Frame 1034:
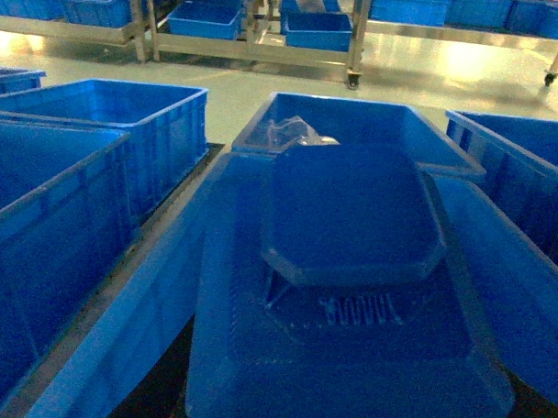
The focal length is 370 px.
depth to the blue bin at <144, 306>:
23 cm
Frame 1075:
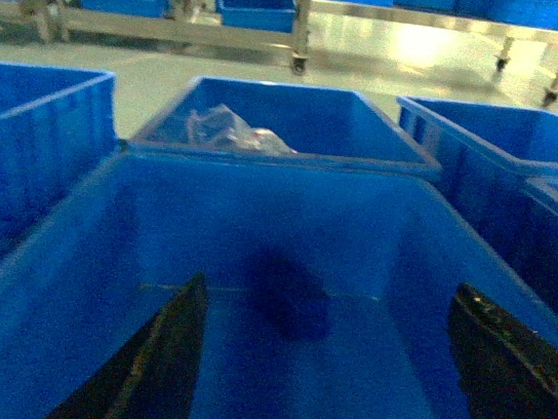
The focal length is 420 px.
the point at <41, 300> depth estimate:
26 cm
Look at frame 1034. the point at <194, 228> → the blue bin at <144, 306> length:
11 cm
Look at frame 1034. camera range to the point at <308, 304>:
6 cm
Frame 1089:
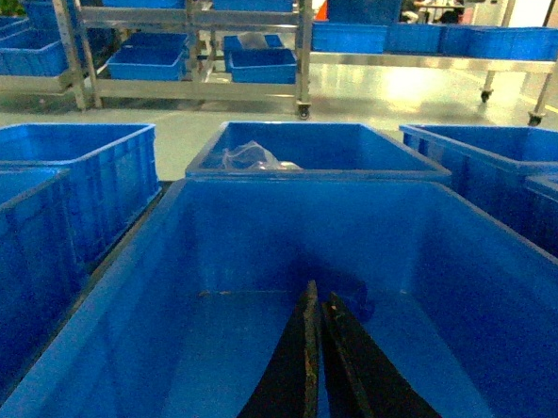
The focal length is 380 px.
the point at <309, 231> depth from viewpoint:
48 cm
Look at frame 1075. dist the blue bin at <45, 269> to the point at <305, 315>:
24 cm
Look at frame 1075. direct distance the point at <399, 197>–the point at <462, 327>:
36 cm
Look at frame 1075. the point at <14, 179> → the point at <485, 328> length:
58 cm
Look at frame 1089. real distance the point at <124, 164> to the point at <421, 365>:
61 cm
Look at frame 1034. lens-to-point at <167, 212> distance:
69 cm
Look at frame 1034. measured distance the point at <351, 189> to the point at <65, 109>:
96 cm
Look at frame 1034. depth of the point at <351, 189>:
7 cm
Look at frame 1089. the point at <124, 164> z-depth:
72 cm
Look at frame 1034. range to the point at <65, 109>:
86 cm
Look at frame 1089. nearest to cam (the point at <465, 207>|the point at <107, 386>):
The point at <107, 386>
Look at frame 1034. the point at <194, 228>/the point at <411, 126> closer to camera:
The point at <194, 228>
